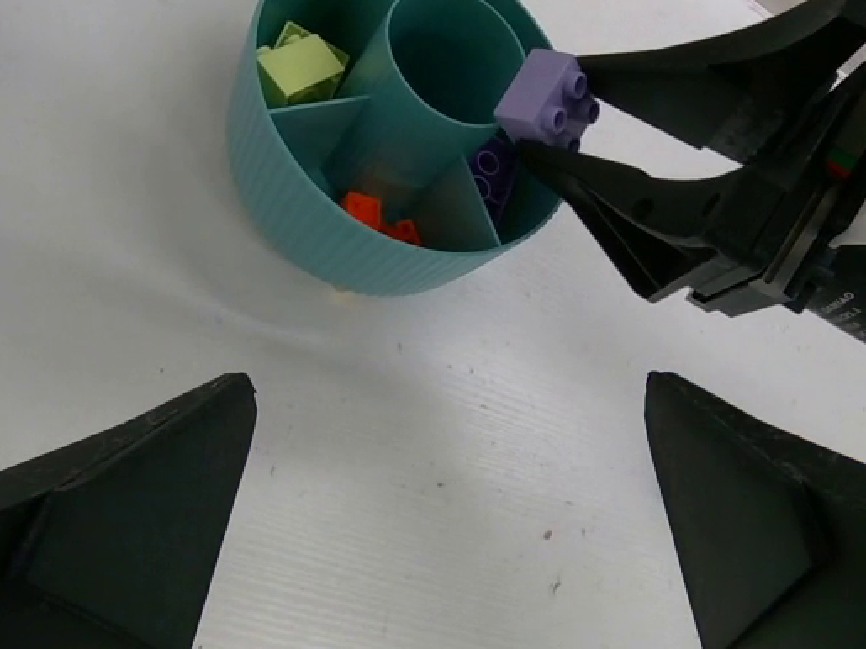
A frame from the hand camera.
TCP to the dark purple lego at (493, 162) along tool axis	193 millimeters
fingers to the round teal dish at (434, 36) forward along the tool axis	189 millimeters
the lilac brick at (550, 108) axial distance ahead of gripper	128 millimeters
